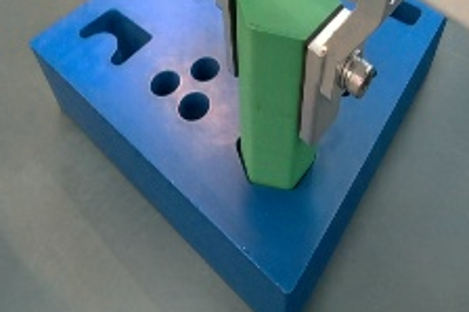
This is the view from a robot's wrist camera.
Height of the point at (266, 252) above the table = 4.9 cm.
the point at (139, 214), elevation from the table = 0.0 cm.
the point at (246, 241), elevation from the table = 4.8 cm.
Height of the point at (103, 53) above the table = 4.9 cm.
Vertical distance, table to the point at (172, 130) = 4.9 cm.
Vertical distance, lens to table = 18.8 cm.
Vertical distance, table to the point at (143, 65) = 4.9 cm.
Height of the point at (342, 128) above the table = 4.7 cm.
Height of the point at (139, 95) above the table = 4.9 cm.
